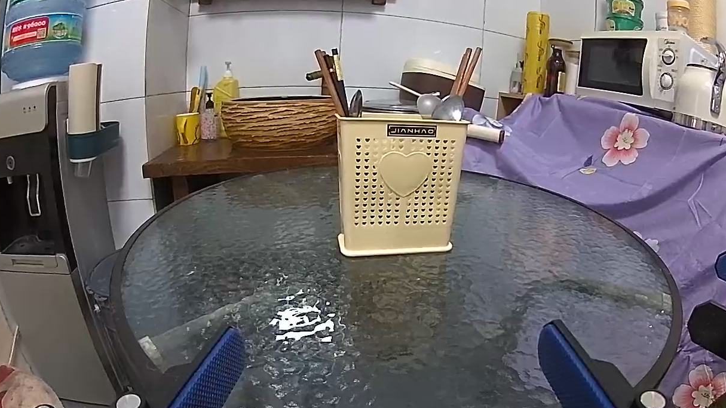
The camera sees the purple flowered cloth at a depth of 61.9 centimeters.
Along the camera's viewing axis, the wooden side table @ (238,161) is 88.6 centimeters out.
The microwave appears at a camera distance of 87.1 centimeters.
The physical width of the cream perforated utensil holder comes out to 13.3 centimeters.
